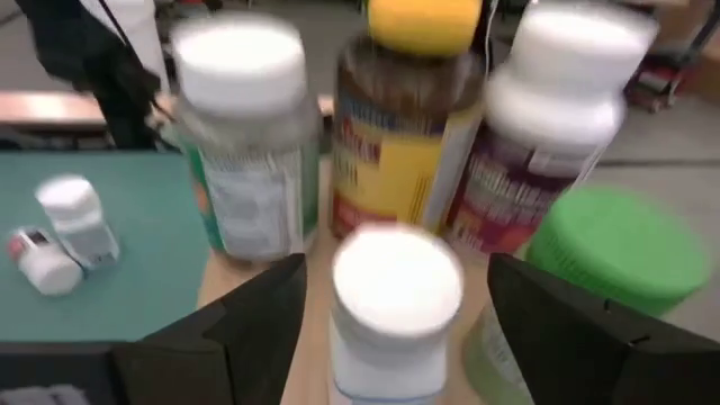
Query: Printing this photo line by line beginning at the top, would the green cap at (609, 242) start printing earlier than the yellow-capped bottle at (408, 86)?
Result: No
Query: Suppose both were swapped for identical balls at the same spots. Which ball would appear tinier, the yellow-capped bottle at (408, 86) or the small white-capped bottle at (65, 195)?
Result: The small white-capped bottle
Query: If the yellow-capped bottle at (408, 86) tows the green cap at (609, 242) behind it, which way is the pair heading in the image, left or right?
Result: Left
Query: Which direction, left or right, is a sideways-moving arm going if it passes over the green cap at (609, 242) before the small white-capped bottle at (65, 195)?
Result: Left
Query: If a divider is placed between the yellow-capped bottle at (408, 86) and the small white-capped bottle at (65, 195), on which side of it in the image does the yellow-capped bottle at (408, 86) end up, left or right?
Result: Right
